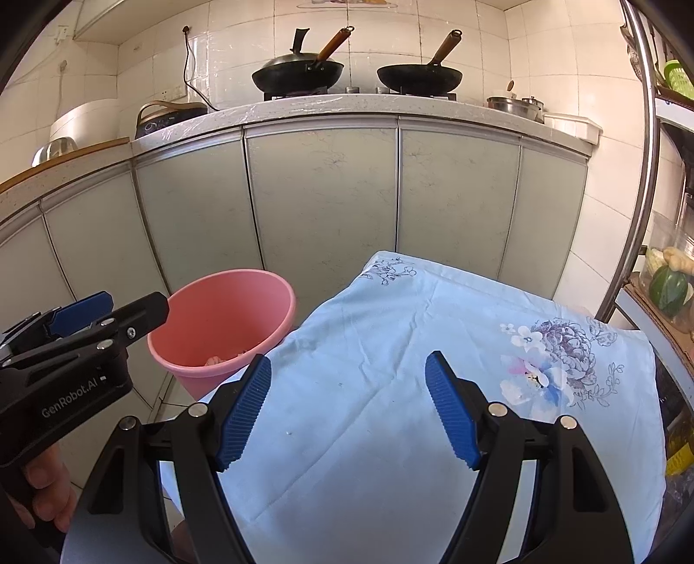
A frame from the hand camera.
**i need the depth for the cloth at x=391, y=326
In inches, please.**
From the lens, the cloth at x=391, y=326 is about 12.6 inches away.

**Which one is more in the foreground, the surface at x=257, y=186 or the bucket at x=226, y=304?**
In this photo, of the surface at x=257, y=186 and the bucket at x=226, y=304, the one closer to the camera is the bucket at x=226, y=304.

**How much distance separates the camera from the surface at x=386, y=133, in inches?**
The depth of the surface at x=386, y=133 is 23.4 inches.

**Is the surface at x=459, y=91 more in the foreground than the surface at x=281, y=165?**
nope

**Given the surface at x=335, y=485 and the surface at x=424, y=137, return the one closer to the camera.**
Depth-wise, of the surface at x=335, y=485 and the surface at x=424, y=137, the nearer is the surface at x=335, y=485.

